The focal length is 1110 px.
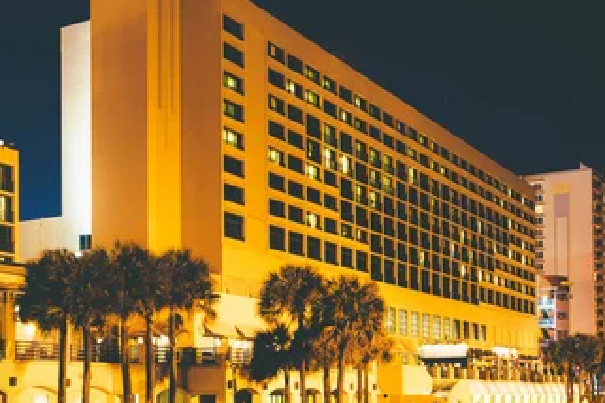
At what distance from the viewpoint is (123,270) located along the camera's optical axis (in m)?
54.2

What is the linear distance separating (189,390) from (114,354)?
664 cm

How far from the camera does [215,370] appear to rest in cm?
6844

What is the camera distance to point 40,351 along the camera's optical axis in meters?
57.9

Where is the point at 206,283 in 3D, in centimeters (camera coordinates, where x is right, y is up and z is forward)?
(-518, -442, 5965)

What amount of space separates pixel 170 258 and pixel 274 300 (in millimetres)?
10647

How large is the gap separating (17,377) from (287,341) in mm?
18088

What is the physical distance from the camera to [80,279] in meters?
51.4

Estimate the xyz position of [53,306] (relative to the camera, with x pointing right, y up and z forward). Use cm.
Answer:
(-1160, -488, 5116)

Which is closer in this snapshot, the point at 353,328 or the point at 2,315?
the point at 2,315

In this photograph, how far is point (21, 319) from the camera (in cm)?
5230

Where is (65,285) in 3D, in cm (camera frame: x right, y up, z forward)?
(-1100, -389, 5088)

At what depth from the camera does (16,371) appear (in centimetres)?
5515

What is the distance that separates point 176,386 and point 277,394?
16089mm

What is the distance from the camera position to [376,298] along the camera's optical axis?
71.4m

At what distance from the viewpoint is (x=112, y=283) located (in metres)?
52.7

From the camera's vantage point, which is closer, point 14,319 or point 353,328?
point 14,319

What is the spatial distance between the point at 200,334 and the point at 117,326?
1603 cm

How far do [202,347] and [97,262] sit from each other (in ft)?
77.4

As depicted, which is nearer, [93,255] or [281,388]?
[93,255]

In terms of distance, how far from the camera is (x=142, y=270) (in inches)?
2158
